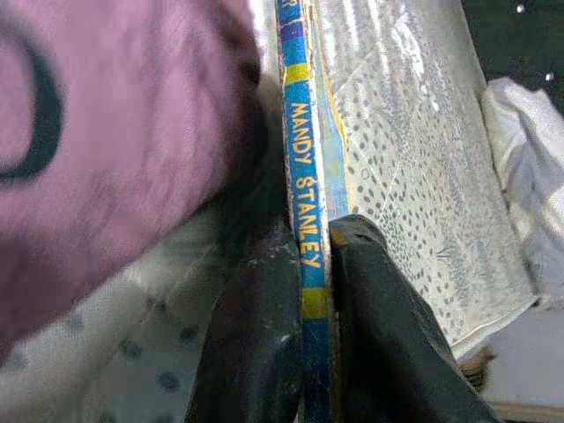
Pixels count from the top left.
Input: How far does the point at <360, 231> lie from the point of view of this shot, in centimeters? Answer in JSON.
Output: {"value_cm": 8.3}
Input: How far is the point at <404, 220> from me, looking through this camera, in centimeters? Answer in JSON.
Output: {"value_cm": 28.2}
Input: Give the depth of the point at <412, 326> relative to the camera. I need it in centimeters. Answer in JSON.
Output: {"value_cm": 6.1}
Input: Farther one, the point at <433, 322> or the point at <500, 165>? Answer in JSON.
Output: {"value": "point at <500, 165>"}
Input: i need the depth for the point at <525, 180>
I need it in centimeters. Answer in JSON.
Output: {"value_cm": 84.1}
Input: Give me the depth of the point at <333, 290>. I need it in centimeters. Answer in JSON.
Output: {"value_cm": 7.6}
Input: Any idea how far the point at <433, 322> is from the point at <333, 290>, in centimeters? Answer in JSON.
Output: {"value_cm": 2.0}
